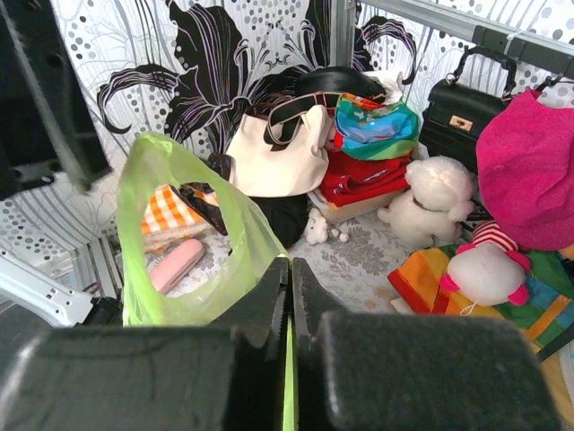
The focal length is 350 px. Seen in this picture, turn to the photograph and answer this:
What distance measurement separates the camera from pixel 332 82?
0.801m

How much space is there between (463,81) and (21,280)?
82.0 cm

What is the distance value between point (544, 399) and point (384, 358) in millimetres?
14

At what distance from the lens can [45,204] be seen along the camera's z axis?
0.780 m

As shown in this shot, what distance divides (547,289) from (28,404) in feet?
2.501

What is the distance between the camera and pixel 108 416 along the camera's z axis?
2.9 cm

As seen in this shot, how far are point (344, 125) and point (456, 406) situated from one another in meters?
0.787

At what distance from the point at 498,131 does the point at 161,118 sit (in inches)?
26.81

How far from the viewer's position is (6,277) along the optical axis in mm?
474

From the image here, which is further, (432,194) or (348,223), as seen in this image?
(348,223)

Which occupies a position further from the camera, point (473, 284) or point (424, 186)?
point (424, 186)

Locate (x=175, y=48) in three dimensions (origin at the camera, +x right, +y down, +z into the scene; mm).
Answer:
(-236, -360, 723)

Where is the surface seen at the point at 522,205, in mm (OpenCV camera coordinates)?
(354, -23, 521)

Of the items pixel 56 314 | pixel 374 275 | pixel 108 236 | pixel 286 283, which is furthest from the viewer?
pixel 108 236

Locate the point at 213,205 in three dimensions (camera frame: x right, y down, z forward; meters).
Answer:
(-0.182, -0.037, 0.846)

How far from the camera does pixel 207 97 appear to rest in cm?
83.4

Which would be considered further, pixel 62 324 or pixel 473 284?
pixel 473 284

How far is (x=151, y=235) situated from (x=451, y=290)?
0.651 metres

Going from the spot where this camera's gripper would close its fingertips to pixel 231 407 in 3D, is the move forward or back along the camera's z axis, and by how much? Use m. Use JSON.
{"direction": "back", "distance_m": 0.114}

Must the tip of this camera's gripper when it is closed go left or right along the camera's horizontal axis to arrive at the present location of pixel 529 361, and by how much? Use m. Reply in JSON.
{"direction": "right", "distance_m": 0.023}

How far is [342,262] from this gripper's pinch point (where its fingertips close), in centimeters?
65.6

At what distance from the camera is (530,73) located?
55.8 centimetres

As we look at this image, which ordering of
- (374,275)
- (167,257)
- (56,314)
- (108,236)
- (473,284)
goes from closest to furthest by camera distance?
(56,314), (473,284), (374,275), (167,257), (108,236)

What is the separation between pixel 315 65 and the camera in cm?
94.1

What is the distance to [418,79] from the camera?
77.3 cm

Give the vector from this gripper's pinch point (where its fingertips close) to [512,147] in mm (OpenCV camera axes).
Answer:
(314, -120, 334)

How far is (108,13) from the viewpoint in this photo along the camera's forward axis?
0.623m
